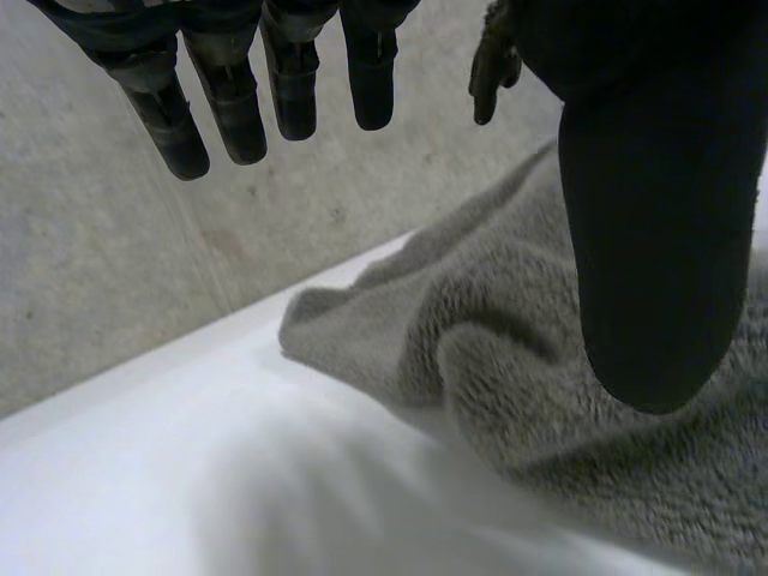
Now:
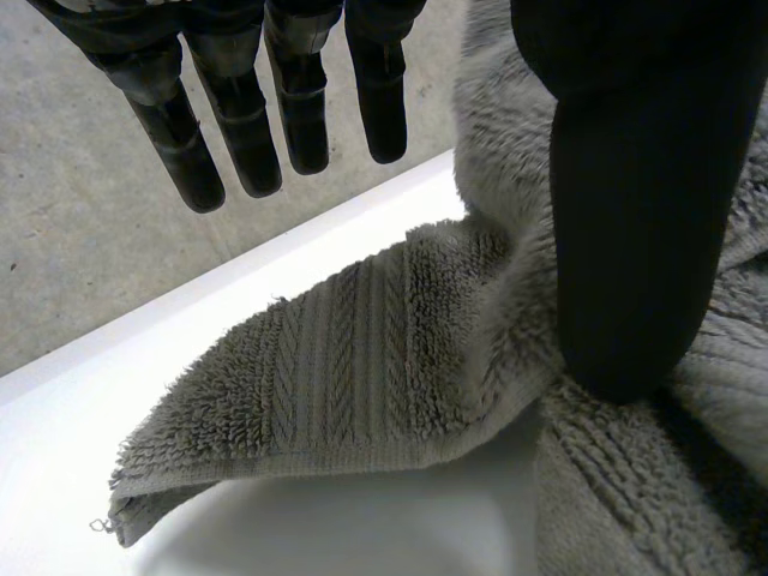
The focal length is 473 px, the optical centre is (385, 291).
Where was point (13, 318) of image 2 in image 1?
[25, 363]
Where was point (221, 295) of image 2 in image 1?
[206, 358]
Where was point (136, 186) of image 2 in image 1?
[147, 244]
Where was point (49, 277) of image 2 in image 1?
[61, 326]
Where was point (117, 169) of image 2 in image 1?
[130, 229]
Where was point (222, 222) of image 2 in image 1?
[225, 279]
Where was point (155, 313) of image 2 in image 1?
[149, 368]
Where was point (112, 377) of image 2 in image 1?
[90, 438]
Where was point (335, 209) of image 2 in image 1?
[333, 269]
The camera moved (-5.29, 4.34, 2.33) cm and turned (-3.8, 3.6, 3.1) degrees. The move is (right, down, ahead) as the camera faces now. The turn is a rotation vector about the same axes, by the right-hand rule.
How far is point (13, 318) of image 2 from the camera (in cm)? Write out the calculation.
Same point in image 1: (25, 363)
Lens distortion: small
Corrected for the turn = (25, 363) rotated by (3.8, -3.6, -3.1) degrees = (-17, 355)
Shift in y = 355 - 318 = 37 px
Pixels from centre = 355 - 291 = 64 px
Depth = (focal length * move down - pixels from centre * move ahead) / shift = (473 * 4.34 - 64 * 2.33) / 37 = (2052.82 - 149.12) / 37 = 1903.7 / 37 = 51.5 cm
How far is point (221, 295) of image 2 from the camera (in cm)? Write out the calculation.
Same point in image 1: (206, 358)
Lens distortion: small
Corrected for the turn = (206, 358) rotated by (3.8, -3.6, -3.1) degrees = (176, 338)
Shift in x = 176 - 221 = -45 px
Pixels from centre = 176 - 385 = -209 px
Depth = (focal length * move right - pixels from centre * move ahead) / shift = (473 * (-5.29) - (-209) * 2.33) / (-45) = (-2502.17 - (-486.97)) / (-45) = -2015.2 / (-45) = 44.8 cm
